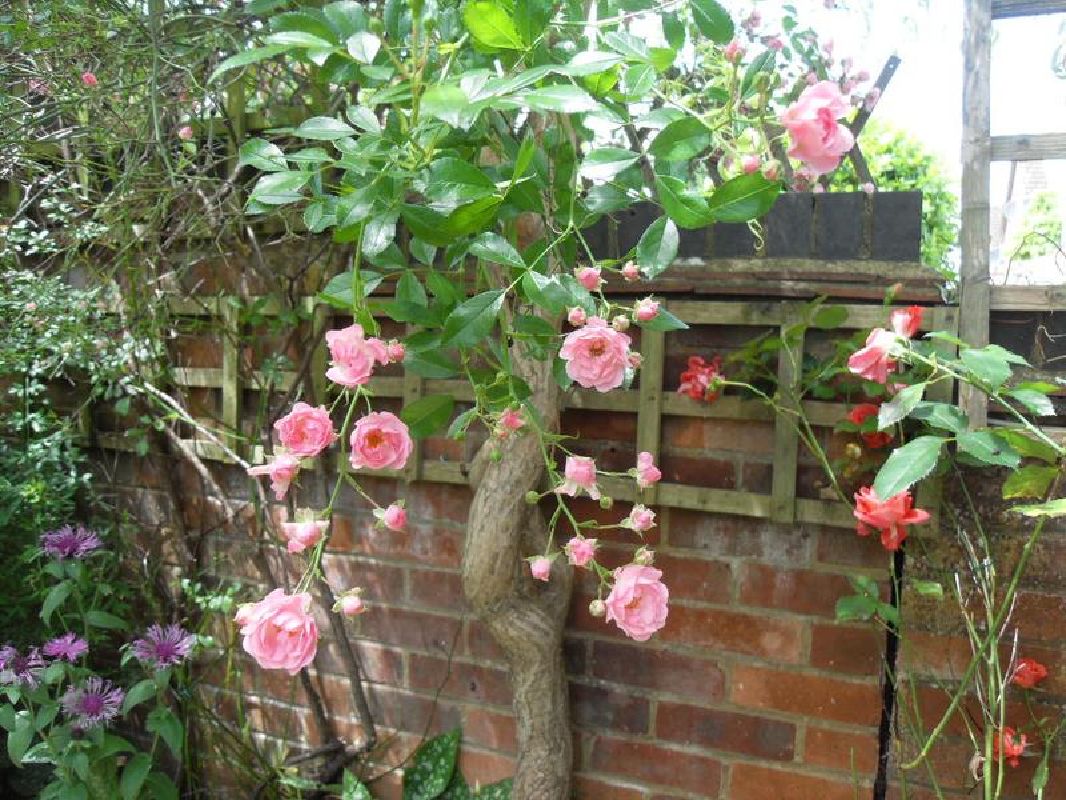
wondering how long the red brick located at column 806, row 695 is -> It comes to about 0.21 metres.
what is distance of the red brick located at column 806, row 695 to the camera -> That's 1.95 metres.
